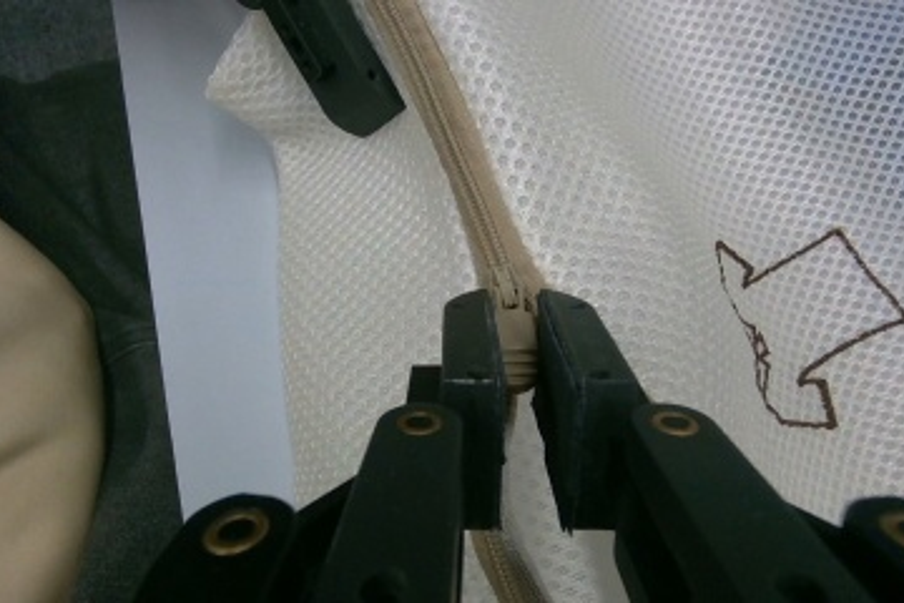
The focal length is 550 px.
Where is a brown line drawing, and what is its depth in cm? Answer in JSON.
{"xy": [757, 340], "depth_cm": 16.6}
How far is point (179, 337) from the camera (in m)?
0.164
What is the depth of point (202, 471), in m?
0.150
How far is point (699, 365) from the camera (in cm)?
14.0
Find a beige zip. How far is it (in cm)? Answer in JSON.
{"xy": [513, 277], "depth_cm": 10.6}
